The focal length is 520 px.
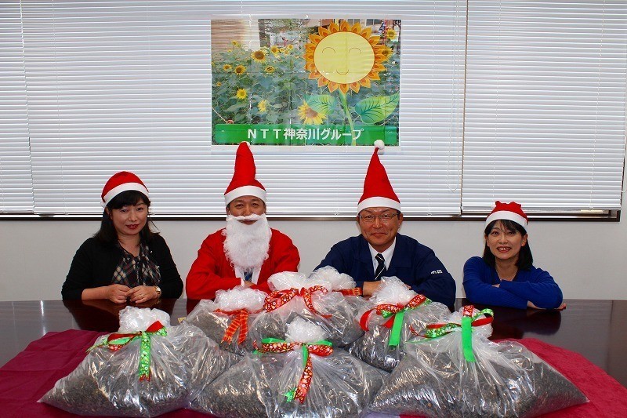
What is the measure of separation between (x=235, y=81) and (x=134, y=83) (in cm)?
62

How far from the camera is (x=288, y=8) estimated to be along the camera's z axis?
10.3ft

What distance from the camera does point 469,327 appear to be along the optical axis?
1.25 metres

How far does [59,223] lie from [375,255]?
211cm

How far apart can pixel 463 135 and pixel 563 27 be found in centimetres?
88

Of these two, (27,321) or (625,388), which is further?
(27,321)

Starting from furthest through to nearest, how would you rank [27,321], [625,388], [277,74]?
[277,74], [27,321], [625,388]

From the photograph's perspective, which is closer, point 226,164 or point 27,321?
point 27,321

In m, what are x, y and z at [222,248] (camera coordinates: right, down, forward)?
(-0.44, 0.19, 2.51)

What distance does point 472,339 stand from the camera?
4.08 ft

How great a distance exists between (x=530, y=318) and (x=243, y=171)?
143 centimetres

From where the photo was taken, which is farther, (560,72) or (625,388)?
(560,72)

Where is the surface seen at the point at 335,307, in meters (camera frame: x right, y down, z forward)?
(0.06, 0.28, 1.46)

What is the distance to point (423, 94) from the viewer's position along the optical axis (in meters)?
3.18

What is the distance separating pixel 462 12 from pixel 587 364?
2368mm

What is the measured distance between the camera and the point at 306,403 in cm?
111

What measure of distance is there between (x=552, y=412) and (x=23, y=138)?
10.6 feet

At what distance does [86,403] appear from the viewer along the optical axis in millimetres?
1140

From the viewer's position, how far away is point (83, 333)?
1.62 metres

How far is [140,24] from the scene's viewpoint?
10.3ft

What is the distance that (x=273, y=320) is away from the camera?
1.41 m

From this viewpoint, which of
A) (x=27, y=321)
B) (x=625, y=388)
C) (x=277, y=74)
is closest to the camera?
(x=625, y=388)

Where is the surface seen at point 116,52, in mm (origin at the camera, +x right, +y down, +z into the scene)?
(-1194, -949, 3154)
